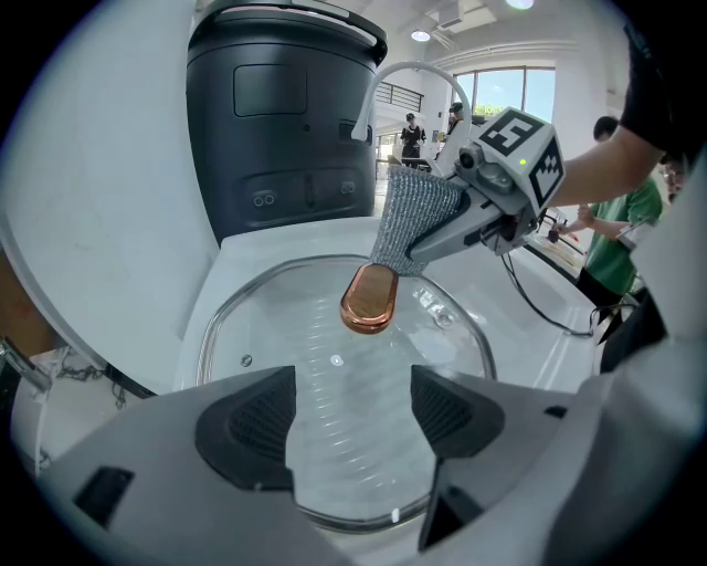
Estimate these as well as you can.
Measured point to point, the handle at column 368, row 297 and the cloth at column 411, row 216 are 9.7 cm apart.
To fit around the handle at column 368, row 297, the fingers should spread 3.8 cm.
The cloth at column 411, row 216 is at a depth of 15.5 cm.
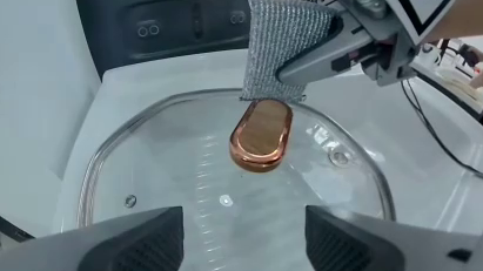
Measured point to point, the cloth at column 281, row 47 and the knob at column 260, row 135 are 10.8 cm apart.
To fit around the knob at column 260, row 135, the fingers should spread 3.7 cm.
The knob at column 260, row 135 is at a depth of 11.8 cm.
